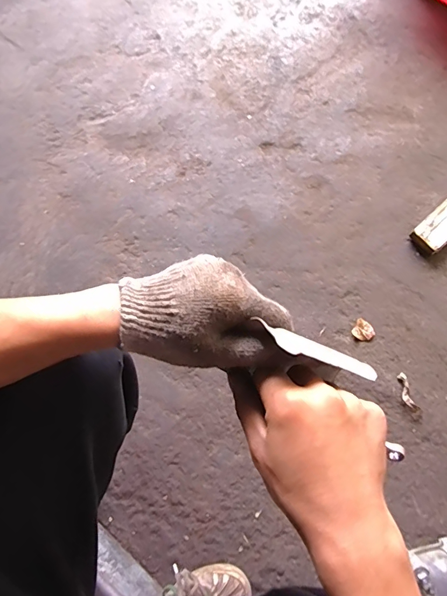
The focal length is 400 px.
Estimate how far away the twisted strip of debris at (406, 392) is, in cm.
72.5
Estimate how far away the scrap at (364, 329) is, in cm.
77.1
